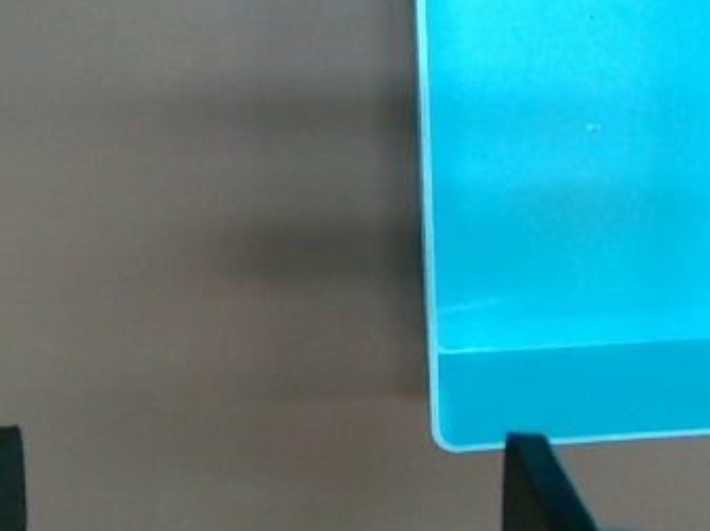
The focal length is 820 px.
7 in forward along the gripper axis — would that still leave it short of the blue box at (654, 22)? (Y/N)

Y

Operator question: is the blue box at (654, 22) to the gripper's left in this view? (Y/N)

N

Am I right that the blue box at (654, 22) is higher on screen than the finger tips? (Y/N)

Y

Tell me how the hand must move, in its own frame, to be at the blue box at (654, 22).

8.6 in right, 4.1 in up, 14.0 in forward

